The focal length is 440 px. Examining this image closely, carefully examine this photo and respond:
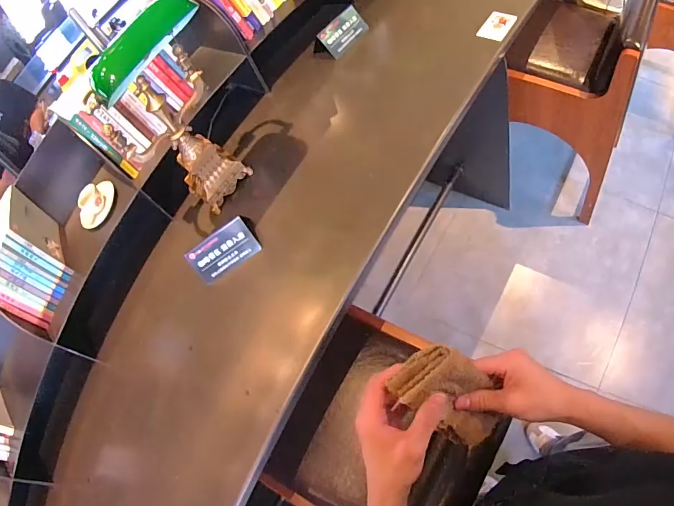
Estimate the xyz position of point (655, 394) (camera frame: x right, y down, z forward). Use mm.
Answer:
(1059, 521, 1172)

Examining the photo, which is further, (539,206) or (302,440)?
(539,206)

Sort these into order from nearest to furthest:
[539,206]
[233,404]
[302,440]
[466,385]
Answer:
[466,385], [233,404], [302,440], [539,206]

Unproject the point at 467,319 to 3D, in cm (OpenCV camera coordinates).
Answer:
(47.6, 24.7, 156.1)

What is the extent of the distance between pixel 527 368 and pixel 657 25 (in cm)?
159.3

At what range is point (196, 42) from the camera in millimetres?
1105

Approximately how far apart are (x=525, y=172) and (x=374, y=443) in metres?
1.545

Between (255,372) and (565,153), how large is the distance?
4.962 feet

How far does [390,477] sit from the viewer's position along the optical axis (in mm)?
390

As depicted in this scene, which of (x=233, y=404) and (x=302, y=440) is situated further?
(x=302, y=440)

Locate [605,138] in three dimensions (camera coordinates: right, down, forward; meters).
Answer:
(0.762, -0.338, 1.070)

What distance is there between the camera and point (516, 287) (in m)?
1.556

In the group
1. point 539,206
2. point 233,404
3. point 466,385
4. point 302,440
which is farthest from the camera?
point 539,206

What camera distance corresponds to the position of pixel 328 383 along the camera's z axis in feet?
3.052

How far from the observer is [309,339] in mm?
808

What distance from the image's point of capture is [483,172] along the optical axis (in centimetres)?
156.1

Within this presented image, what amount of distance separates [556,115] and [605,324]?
0.795 meters

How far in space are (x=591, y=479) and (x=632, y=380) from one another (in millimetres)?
1218

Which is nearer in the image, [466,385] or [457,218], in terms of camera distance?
[466,385]

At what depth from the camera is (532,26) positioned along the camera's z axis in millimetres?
1142

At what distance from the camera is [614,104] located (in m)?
0.942

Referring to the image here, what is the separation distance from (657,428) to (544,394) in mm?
132

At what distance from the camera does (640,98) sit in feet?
5.395
